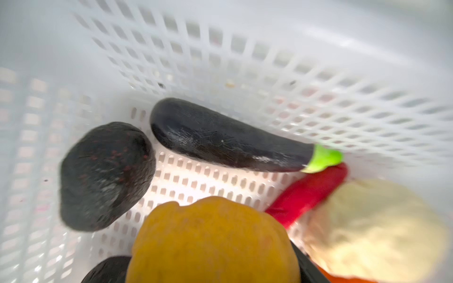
Express the location of the dark eggplant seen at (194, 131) relative to the camera as a 3D vector in cm, with the axes being x right, y down, z forward.
Answer: (-2.0, -1.6, 11.8)
What are the camera-frame x, y, z coordinates of the red chili, in cm? The axes are x right, y down, z forward.
Answer: (7.6, 3.2, 14.1)
